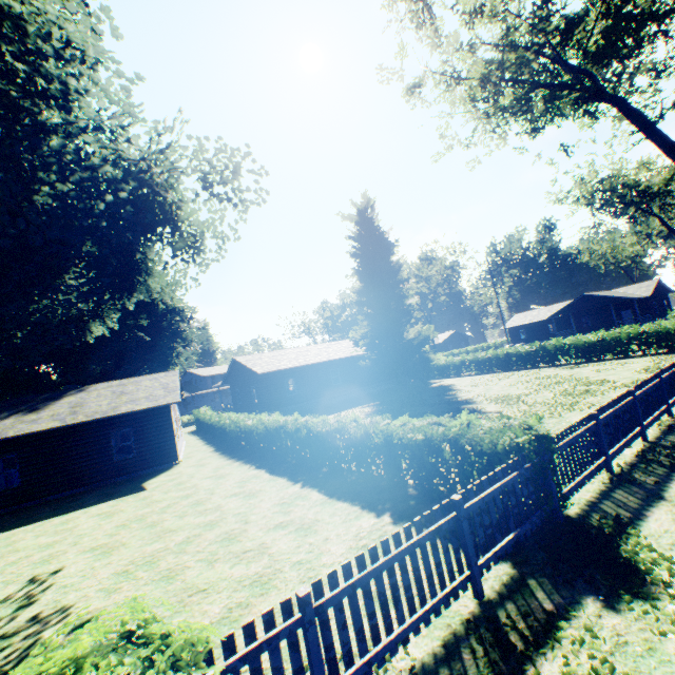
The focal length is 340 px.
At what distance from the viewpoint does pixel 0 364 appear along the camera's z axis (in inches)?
1442

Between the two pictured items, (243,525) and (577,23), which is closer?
(243,525)

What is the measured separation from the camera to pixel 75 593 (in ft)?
23.7

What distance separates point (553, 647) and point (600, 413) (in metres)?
5.85

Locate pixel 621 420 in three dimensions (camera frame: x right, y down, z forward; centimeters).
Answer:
(715, 208, 849)

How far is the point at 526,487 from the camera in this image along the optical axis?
5996mm

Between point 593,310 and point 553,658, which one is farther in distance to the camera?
point 593,310

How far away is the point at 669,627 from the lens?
12.3 feet

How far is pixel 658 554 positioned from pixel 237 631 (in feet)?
20.4

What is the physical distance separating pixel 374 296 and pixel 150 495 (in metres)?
25.5

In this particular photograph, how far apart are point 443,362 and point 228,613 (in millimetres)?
35812

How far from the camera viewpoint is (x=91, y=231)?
49.2 feet

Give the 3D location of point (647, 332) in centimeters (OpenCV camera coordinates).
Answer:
(2175, -33, 2372)

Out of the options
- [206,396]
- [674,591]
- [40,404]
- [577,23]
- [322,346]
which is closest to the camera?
[674,591]

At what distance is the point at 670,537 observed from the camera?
202 inches

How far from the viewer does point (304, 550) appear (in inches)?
277

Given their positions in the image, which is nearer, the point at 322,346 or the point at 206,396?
the point at 322,346

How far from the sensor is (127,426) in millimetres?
18906

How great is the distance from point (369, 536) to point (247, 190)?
16.3 metres

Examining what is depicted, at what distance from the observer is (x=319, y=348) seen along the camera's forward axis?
37094mm

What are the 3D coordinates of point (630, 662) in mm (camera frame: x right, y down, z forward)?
(2991, 3325, 3449)

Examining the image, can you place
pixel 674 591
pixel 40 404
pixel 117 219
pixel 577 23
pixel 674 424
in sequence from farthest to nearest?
pixel 40 404 > pixel 117 219 > pixel 577 23 > pixel 674 424 > pixel 674 591

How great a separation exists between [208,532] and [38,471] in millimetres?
14388
